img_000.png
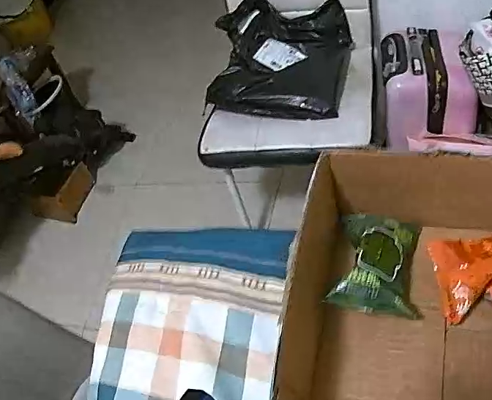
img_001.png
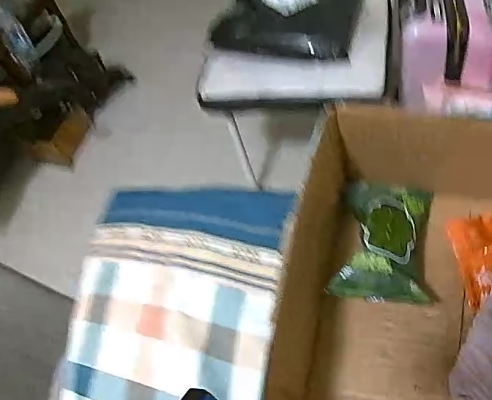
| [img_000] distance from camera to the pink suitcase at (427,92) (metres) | 0.99 |
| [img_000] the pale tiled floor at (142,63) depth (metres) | 2.45 |
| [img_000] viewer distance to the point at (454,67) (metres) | 0.98 |
